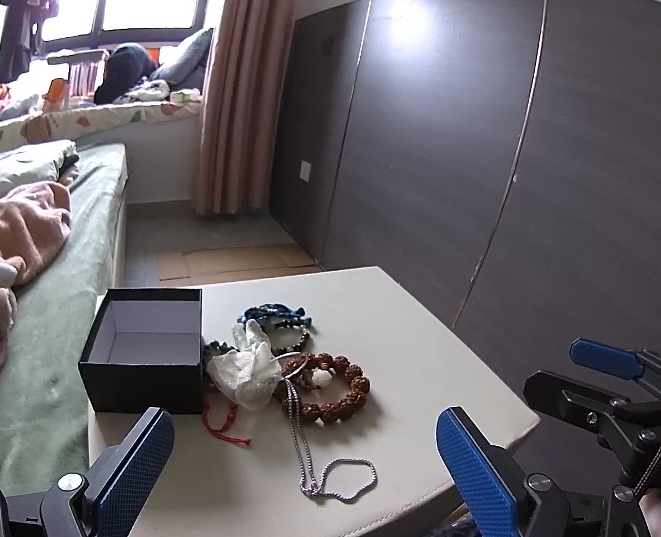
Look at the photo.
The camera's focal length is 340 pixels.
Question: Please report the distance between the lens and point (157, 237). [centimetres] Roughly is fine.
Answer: Approximately 151 cm.

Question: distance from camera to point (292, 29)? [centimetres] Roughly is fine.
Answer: Approximately 152 cm.

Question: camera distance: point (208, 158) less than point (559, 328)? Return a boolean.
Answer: False

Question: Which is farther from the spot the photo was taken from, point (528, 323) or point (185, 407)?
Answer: Point (528, 323).

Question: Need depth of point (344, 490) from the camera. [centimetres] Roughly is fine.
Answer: Approximately 22 cm.

